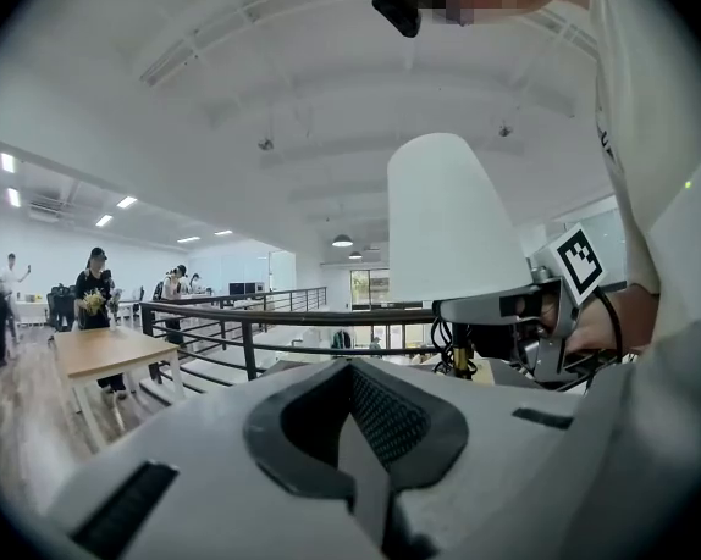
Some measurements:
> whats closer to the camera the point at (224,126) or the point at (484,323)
point at (484,323)
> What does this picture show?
A wide-angle view from a gripper shows a white lampshade-like object by a dark railing, with a wooden table and several people in a bright, open office-like space.
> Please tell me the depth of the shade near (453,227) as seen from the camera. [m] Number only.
0.15
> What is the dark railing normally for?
It keeps people from falling over the edge.
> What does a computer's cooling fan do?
It moves air over hot parts to keep them from overheating.
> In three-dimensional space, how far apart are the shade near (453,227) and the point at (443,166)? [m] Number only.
0.07
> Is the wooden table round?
No, it's rectangular.
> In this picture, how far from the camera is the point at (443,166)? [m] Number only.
0.16
